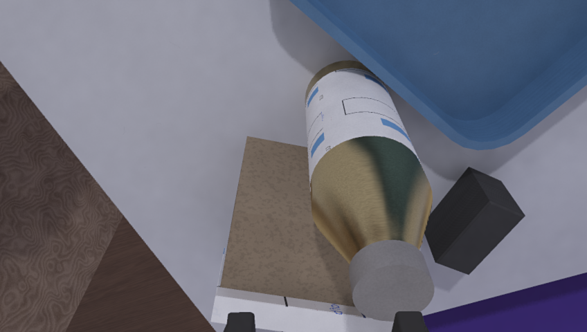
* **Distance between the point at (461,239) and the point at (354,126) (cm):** 15 cm
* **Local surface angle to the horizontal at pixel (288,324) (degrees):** 29 deg
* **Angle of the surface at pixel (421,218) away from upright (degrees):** 24 deg
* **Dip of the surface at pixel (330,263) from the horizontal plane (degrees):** 0 deg
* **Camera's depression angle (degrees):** 57 deg
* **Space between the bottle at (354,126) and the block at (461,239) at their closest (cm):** 8 cm
